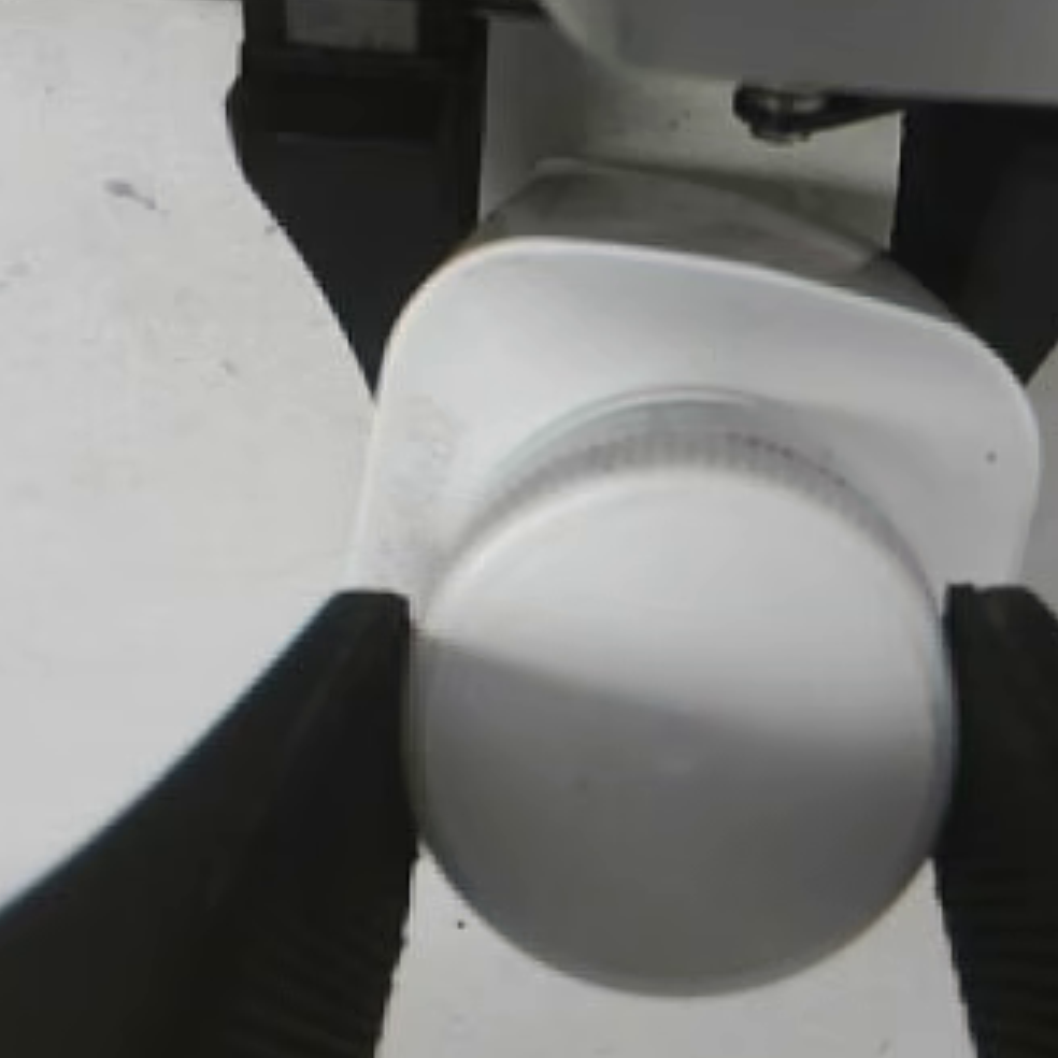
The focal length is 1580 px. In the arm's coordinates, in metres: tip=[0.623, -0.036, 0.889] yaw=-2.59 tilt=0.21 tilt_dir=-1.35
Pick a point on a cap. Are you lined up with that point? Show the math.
Cap: at (682, 749)
Going straight down, the gripper lands at: (682, 715)
Gap right in the image ≈ -0.002 m
Gap up in the image ≈ 0.005 m (measured parallel to the ground, though from here the point appears below the landing spot)
Image right, in the arm's axes = (cos(yaw), sin(yaw)) = (cos(-2.59), sin(-2.59)) = (-0.852, -0.524)
Image up, in the arm's axes = (-sin(yaw), cos(yaw)) = (0.524, -0.852)
Move = gap right * image right + gap up * image up = -0.002 * (-0.852, -0.524) + 0.005 * (0.524, -0.852) = (0.004, -0.003) m
Goal = tip + move = (0.623, -0.036) + (0.004, -0.003) = (0.627, -0.039) m
Distance to move = sqrt(0.004^2 + (-0.003)^2) = 0.005 m
Lined up (within 0.02 m)? 0.005 < 0.02, so yes
